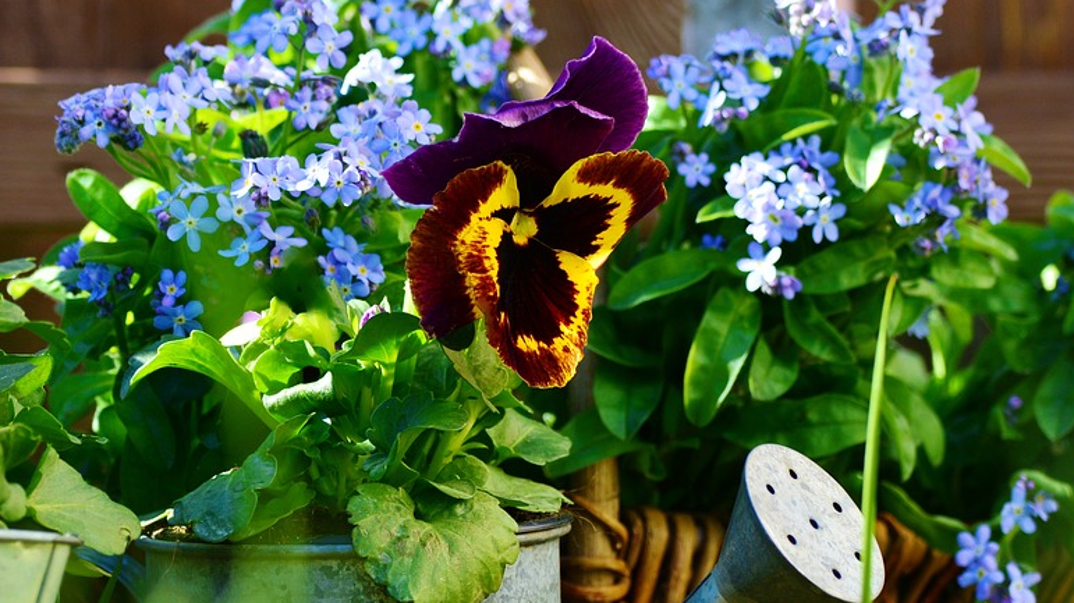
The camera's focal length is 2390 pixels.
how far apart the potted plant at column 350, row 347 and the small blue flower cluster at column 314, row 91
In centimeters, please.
The straight-line distance between the potted plant at column 350, row 347 and the small blue flower cluster at column 314, row 91 is 6.6 cm.
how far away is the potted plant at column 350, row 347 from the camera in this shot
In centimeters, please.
The depth of the potted plant at column 350, row 347 is 52.0 cm.
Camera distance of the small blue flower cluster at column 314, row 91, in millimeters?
Relative to the camera, the small blue flower cluster at column 314, row 91 sits at a depth of 548 mm.
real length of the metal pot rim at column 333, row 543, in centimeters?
The span of the metal pot rim at column 333, row 543 along its longest direction is 9.8 cm.
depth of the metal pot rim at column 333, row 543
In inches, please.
Seen from the camera, the metal pot rim at column 333, row 543 lies at a depth of 20.3 in.
